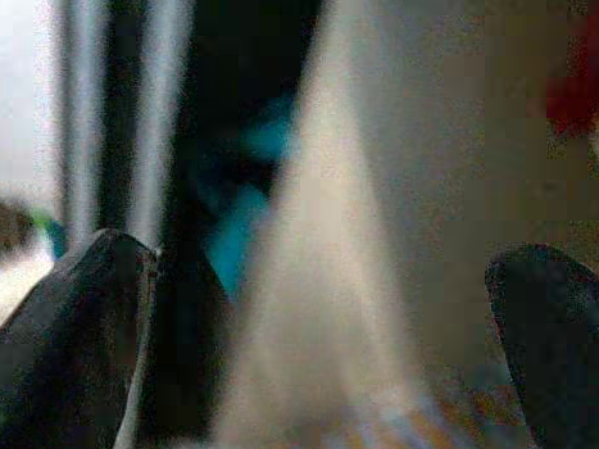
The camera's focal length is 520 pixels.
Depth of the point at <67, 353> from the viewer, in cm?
6.4 centimeters.

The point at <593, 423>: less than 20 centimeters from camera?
Yes.

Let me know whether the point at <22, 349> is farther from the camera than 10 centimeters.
No.

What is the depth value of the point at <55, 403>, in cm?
6.2 centimeters.

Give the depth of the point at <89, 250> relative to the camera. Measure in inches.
3.3 inches.

